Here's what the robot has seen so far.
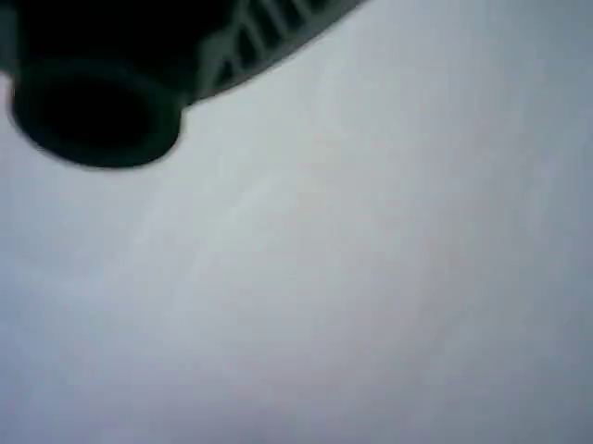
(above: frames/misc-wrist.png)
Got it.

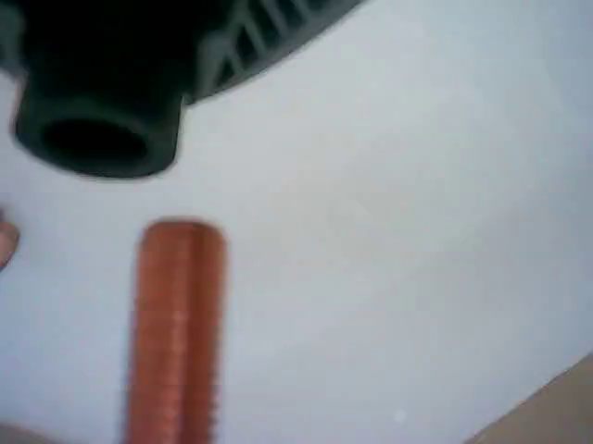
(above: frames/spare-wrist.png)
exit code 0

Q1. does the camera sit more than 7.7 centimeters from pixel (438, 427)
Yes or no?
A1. yes

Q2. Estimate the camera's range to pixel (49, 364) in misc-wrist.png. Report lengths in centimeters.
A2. Approximately 25.3 centimeters.

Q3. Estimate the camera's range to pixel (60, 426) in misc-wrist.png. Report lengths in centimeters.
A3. Looks like 25.5 centimeters.

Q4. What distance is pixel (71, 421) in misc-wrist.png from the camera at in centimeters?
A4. 25.5 centimeters.

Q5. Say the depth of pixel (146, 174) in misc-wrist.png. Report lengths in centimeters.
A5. Estimated at 25.1 centimeters.

